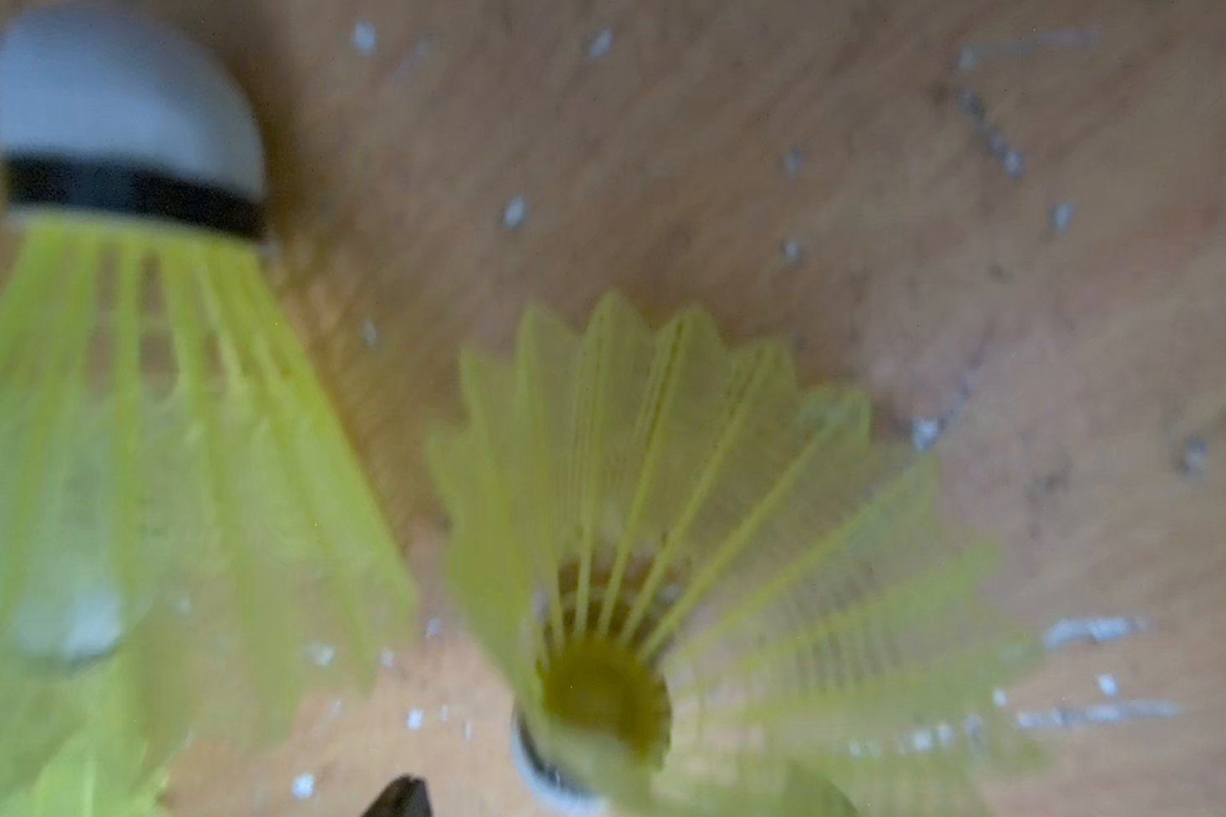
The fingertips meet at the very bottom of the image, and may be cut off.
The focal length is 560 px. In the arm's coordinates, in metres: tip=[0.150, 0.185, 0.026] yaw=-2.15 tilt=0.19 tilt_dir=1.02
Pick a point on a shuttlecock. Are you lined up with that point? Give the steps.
Shuttlecock: at (712, 576)
Spot straight below the gripper: (609, 704)
Gap right in the image ≈ 0.017 m
Gap up in the image ≈ 0.035 m
Image right, in the arm's axes = (cos(yaw), sin(yaw)) = (cos(-2.15), sin(-2.15)) = (-0.547, -0.837)
Image up, in the arm's axes = (-sin(yaw), cos(yaw)) = (0.837, -0.547)
Move = gap right × image right + gap up × image up = 0.017 × (-0.547, -0.837) + 0.035 × (0.837, -0.547) = (0.020, -0.033) m
Target = tip + move = (0.150, 0.185) + (0.020, -0.033) = (0.170, 0.152) m
Length of the move = √(0.020² + (-0.033)²) = 0.039 m
Lined up (within 0.02 m)? 0.039 ≥ 0.02, so no
